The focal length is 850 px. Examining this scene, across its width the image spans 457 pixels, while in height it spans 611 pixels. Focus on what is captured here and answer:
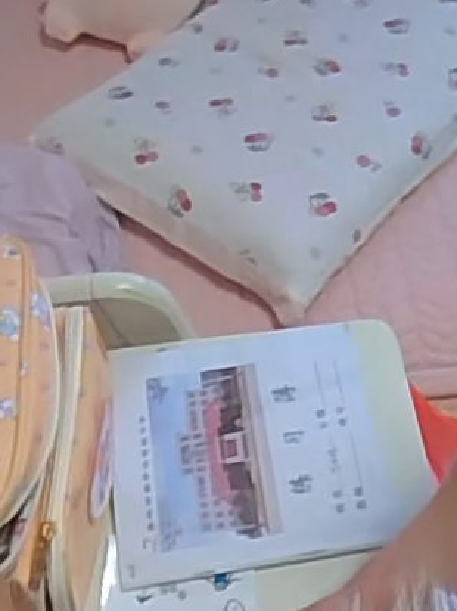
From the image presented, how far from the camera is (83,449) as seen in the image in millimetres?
506

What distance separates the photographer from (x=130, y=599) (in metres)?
0.564

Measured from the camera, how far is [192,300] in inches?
41.97

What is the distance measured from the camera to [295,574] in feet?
1.846

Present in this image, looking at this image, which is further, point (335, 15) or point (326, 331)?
point (335, 15)

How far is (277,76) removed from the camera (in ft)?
3.627

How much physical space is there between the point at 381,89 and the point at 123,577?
741 millimetres

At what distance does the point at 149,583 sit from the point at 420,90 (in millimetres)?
754

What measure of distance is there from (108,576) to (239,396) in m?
0.154

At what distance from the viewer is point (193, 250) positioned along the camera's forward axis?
997 millimetres

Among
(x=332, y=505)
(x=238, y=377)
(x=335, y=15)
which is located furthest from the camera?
(x=335, y=15)

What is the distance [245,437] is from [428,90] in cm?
64.7

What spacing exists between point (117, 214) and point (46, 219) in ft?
0.299

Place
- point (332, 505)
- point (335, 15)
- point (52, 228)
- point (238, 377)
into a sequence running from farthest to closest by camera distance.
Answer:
1. point (335, 15)
2. point (52, 228)
3. point (238, 377)
4. point (332, 505)

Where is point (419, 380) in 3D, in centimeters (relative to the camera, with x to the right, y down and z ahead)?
(21.4, 8.3, 94.9)

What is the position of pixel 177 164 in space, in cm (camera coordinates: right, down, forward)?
(-6.1, -17.0, 101.6)

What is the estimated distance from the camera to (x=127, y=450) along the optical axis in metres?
0.613

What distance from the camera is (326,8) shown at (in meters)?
1.163

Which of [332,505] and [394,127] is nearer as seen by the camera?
[332,505]

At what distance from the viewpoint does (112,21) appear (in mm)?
1210

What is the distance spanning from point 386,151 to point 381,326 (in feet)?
1.377

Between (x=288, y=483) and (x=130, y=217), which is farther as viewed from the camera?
(x=130, y=217)

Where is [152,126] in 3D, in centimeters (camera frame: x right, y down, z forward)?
(-9.4, -22.3, 104.7)
